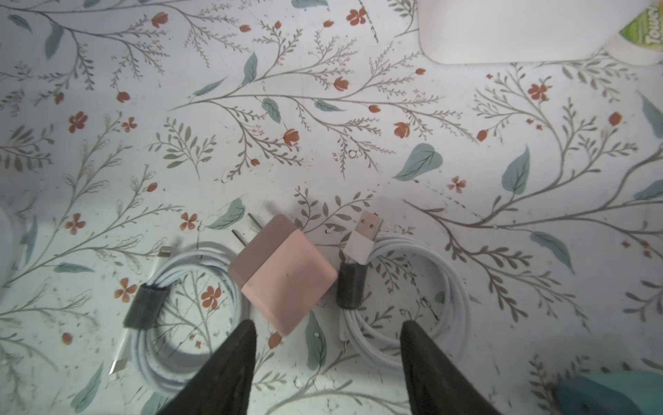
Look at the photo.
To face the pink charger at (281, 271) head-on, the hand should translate 0.025 meters left and 0.004 meters up.
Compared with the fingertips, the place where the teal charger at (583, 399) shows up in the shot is lower.
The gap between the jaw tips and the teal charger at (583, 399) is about 0.121 meters.
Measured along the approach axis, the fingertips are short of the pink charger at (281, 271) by 0.031 meters.
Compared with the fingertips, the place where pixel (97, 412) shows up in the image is lower.
